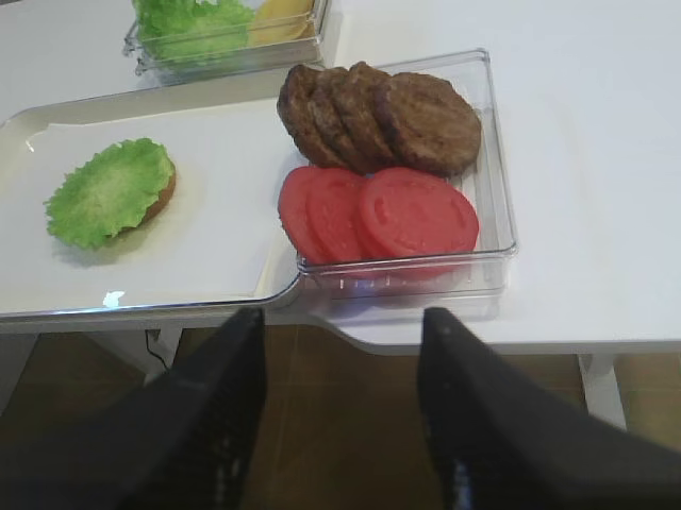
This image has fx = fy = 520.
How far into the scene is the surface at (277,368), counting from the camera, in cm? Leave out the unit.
125.6
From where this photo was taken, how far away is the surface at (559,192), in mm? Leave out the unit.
366
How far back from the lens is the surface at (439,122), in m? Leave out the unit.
0.386
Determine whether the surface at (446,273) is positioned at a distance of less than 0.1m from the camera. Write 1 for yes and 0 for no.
0
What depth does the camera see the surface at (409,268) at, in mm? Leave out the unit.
316
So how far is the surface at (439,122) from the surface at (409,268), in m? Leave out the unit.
0.130
